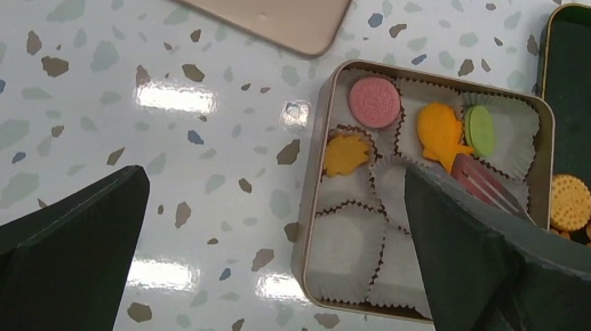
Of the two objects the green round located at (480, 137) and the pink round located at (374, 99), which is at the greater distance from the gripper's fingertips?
the green round
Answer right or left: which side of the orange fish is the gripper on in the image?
left
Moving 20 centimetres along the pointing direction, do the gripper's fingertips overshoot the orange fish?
yes
